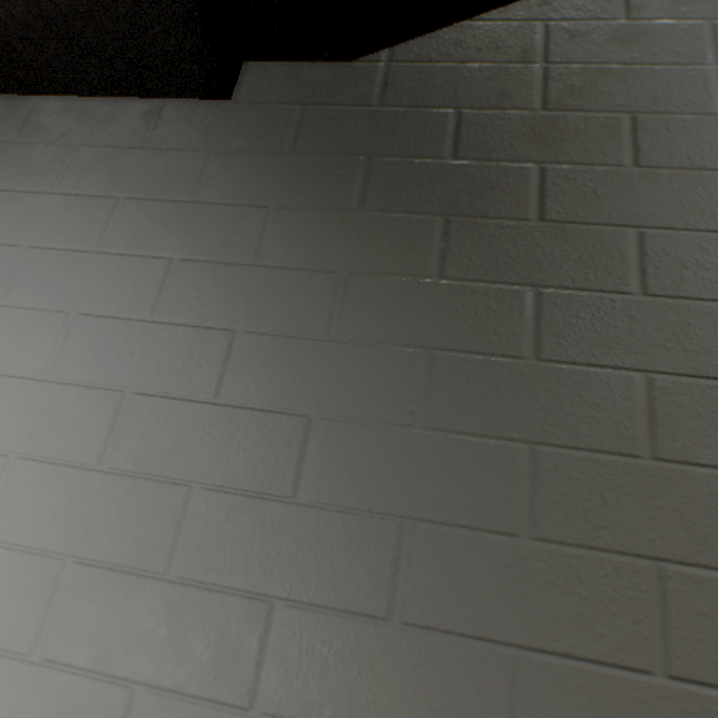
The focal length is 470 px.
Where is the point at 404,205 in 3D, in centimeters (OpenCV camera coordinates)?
(10, -35, 111)

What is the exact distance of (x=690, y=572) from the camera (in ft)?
2.49

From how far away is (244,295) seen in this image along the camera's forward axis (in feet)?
3.42

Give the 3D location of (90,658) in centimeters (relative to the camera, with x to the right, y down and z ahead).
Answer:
(-46, 51, 77)

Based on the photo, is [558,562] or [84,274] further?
[84,274]

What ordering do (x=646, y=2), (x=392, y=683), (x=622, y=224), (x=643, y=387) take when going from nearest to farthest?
(x=392, y=683) → (x=643, y=387) → (x=622, y=224) → (x=646, y=2)

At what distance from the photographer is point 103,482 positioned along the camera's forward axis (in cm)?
89

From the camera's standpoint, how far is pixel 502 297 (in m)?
0.99

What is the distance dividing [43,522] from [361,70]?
1324 millimetres

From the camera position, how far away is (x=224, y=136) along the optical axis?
4.10 feet

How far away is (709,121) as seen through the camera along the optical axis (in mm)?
1136

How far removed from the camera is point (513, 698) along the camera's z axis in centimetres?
71

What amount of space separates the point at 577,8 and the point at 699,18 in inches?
11.7

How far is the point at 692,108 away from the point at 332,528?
1.25m

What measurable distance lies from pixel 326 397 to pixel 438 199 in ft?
1.76

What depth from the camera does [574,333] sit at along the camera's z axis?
946 millimetres

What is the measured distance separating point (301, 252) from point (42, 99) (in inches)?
38.9

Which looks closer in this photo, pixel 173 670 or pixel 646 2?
pixel 173 670

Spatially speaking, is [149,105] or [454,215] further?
[149,105]

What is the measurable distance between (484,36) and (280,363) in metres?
1.06

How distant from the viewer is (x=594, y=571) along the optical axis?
77 cm

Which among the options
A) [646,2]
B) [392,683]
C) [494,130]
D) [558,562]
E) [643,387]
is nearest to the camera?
[392,683]

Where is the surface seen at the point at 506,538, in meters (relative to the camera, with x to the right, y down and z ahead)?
(0.25, 0.31, 0.80)
